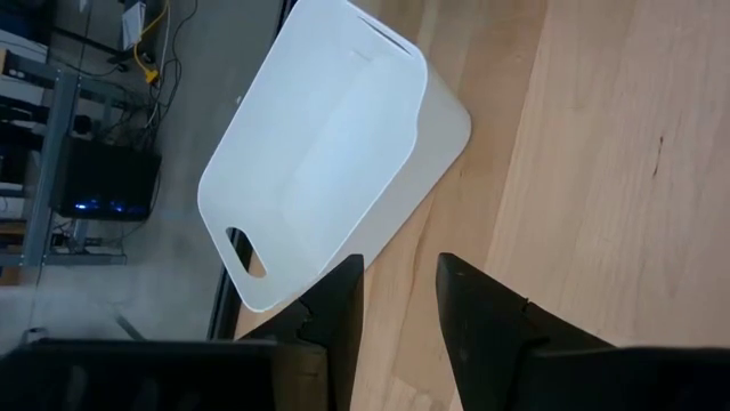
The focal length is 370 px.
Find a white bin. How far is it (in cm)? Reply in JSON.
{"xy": [331, 160], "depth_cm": 33.0}
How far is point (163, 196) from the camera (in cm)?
253.4
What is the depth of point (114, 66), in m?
3.161
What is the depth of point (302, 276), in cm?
29.4
